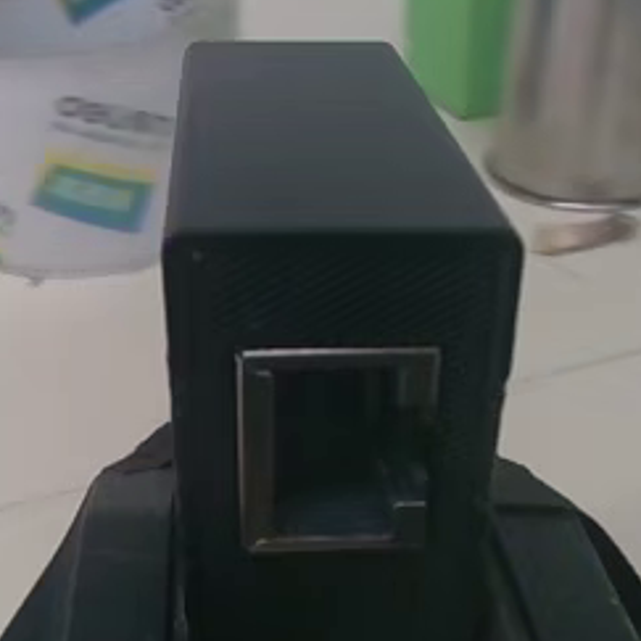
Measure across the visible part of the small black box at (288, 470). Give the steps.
Physical size ≈ 2.0 cm
Edges: (180, 470), (489, 470)
Size in pixels = 489 − 180 = 309 px
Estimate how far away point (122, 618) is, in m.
0.065
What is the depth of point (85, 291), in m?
0.288
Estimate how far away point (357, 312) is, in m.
0.063
